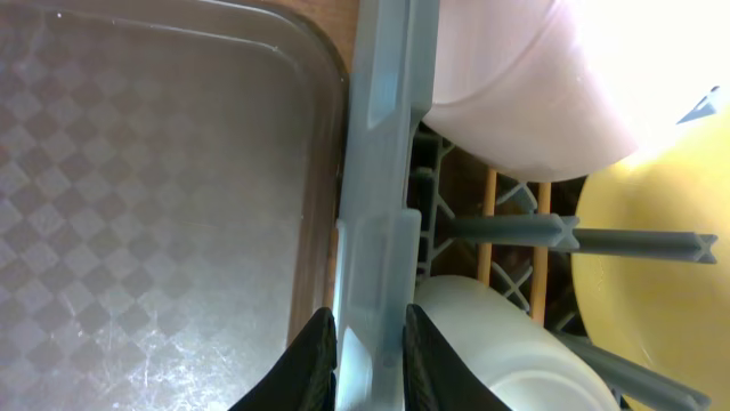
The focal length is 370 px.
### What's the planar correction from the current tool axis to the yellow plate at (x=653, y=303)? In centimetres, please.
13.7 cm right and 4.3 cm down

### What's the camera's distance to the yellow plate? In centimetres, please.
17.2 cm

